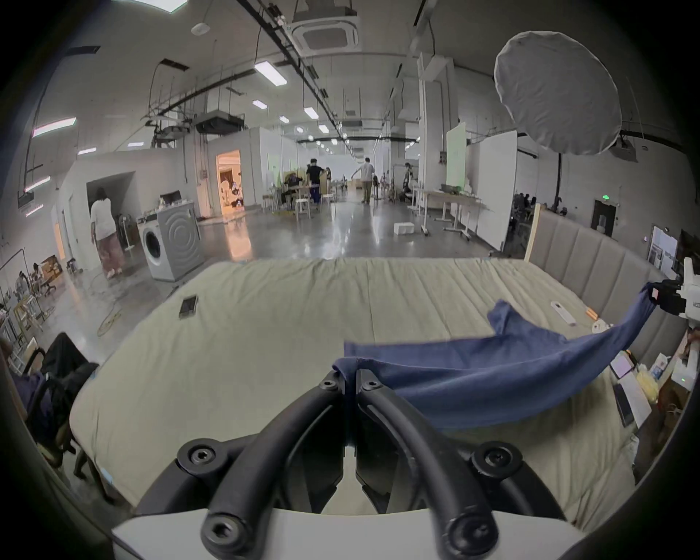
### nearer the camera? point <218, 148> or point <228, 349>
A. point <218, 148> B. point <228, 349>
B

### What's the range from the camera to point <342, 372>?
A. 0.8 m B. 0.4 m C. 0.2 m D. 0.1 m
D

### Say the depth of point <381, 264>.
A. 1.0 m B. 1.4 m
A

